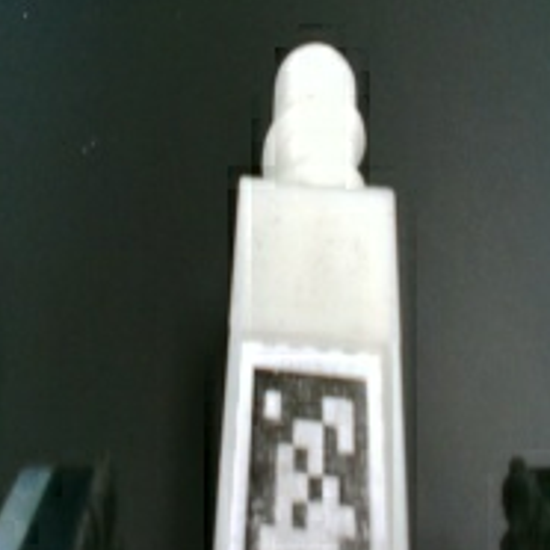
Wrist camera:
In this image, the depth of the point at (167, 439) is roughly 4.3 inches.
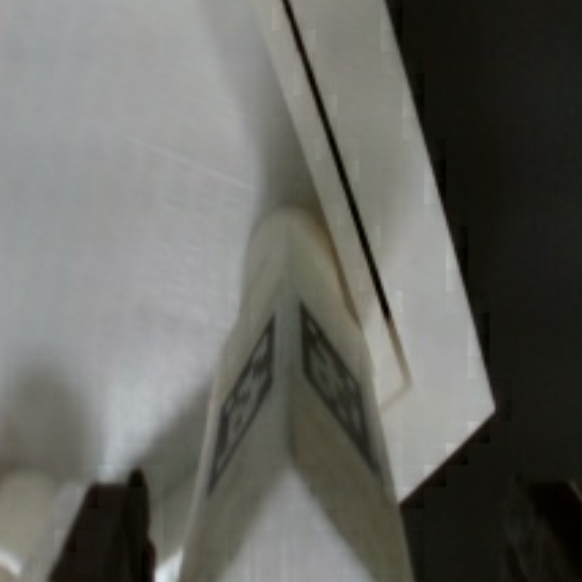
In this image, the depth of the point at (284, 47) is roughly 4.3 inches.
